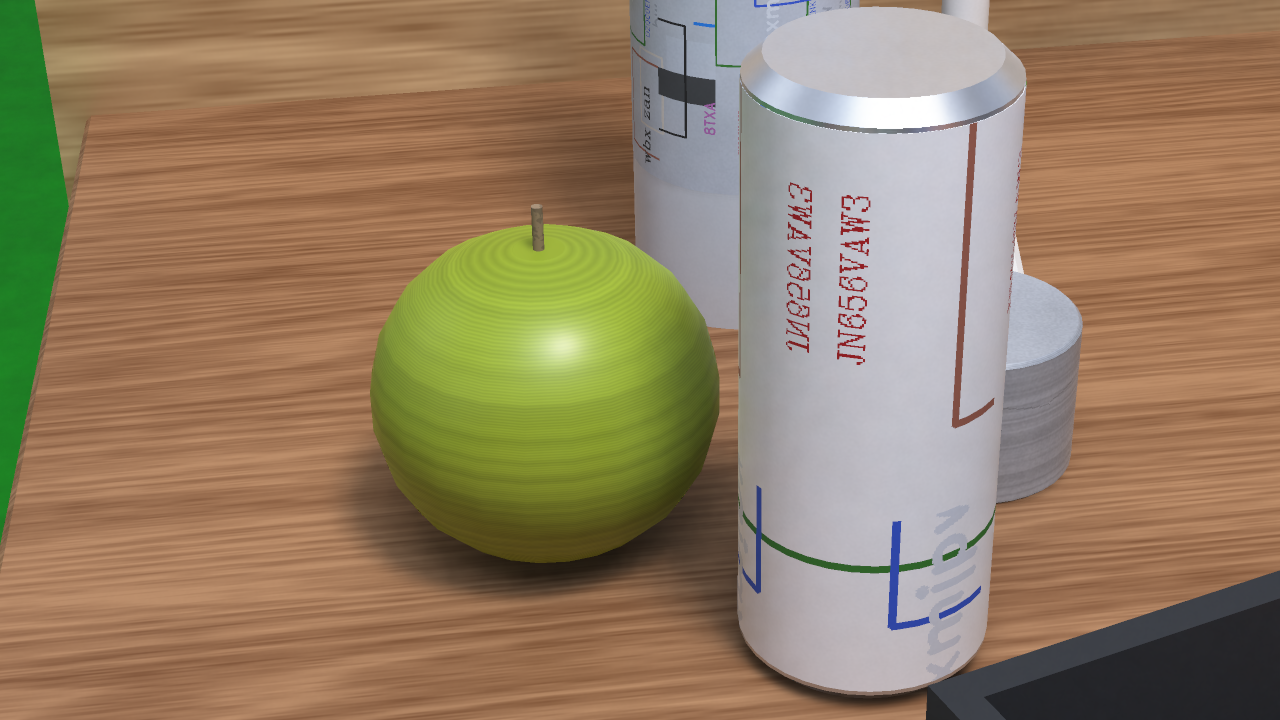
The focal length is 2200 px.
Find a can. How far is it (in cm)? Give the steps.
Position in the image: (873, 342)
Endpoints: (738, 351), (1006, 353)
Span in pixels = √((1006 - 738)² + (353 - 351)²) = 268 px
Actual span ≈ 5.2 cm
Depth = focal length · actual span / span in pixels = 2200 · 5.2 / 268 = 42.7 cm
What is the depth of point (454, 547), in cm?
50.5
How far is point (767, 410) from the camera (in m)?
0.428
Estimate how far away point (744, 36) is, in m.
0.549
